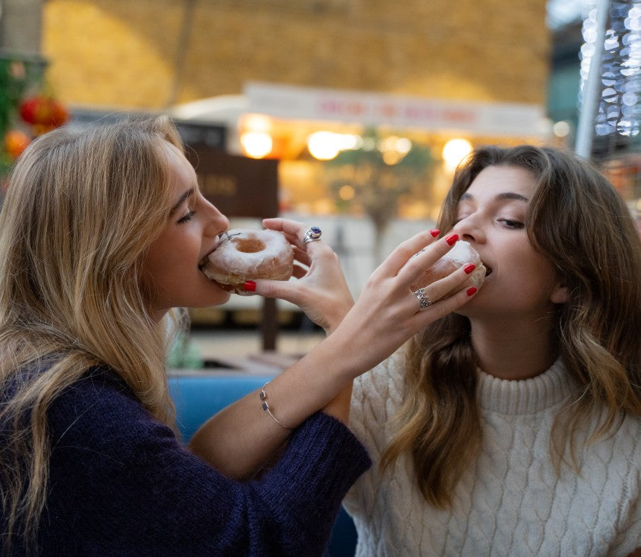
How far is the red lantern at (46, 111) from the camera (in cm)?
336.3
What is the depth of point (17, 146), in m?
3.441
